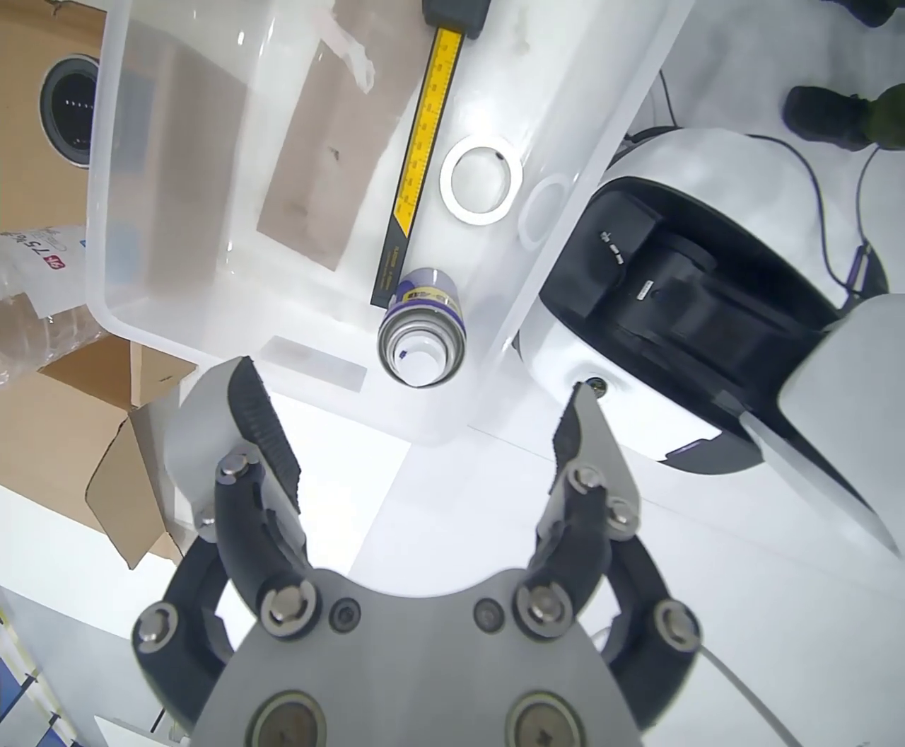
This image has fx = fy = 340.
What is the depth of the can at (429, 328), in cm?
16.2
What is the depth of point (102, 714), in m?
2.576
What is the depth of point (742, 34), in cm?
65.8
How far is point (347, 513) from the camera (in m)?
0.345
